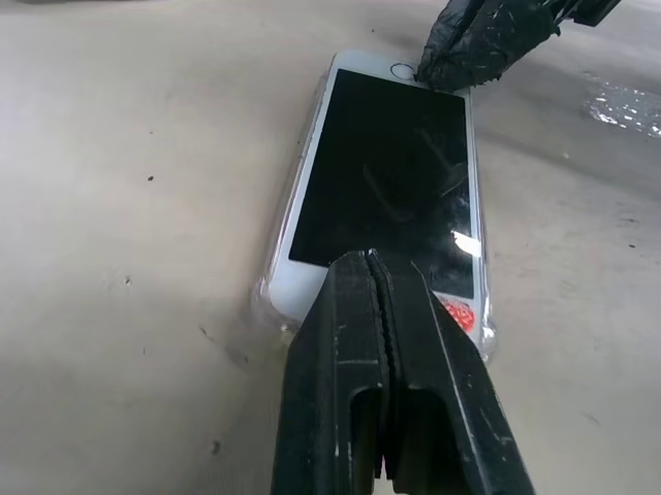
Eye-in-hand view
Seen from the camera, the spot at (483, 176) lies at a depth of 14.7 cm.
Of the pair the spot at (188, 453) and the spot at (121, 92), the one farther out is the spot at (121, 92).
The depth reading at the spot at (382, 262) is 8.6 cm.
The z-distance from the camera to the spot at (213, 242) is 11.2 cm.
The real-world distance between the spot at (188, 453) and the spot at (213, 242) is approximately 5.4 cm.
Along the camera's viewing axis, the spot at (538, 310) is 11.5 cm out.
